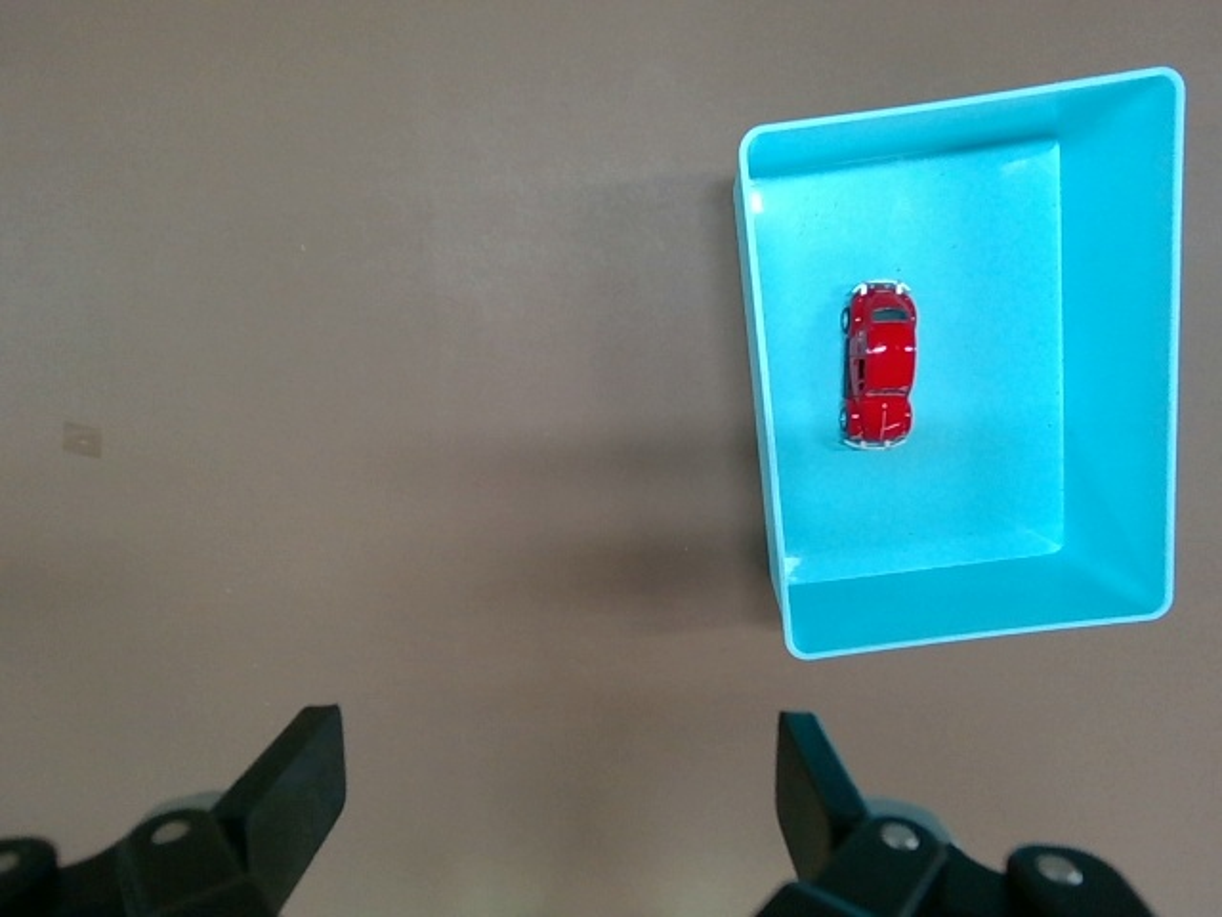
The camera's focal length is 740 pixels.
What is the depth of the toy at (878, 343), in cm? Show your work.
Actual size ≈ 11.4 cm
Endpoints: (877, 448), (880, 282)
Apparent size = sqrt((880 - 877)^2 + (448 - 282)^2) = 166 px
Distance = focal length * actual size / apparent size = 740 * 11.4 / 166 = 50.8 cm
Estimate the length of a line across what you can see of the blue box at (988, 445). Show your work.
Actual size ≈ 32.2 cm
Endpoints: (955, 99), (1006, 634)
Apparent size = sqrt((1006 - 955)^2 + (634 - 99)^2) = 537 px
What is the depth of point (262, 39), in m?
0.499
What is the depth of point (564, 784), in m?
0.601
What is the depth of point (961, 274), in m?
0.514
